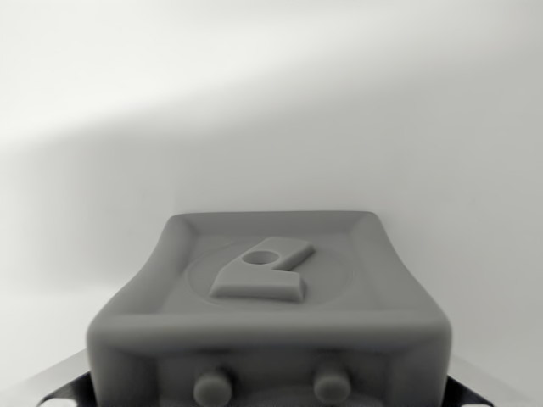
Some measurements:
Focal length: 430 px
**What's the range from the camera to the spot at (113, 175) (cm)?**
11.2 centimeters.

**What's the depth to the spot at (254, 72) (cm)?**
10.4 centimeters.

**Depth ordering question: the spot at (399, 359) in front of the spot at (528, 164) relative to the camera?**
Yep.

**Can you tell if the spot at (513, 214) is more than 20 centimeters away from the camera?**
Nope.

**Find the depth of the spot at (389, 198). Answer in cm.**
11.3 centimeters.

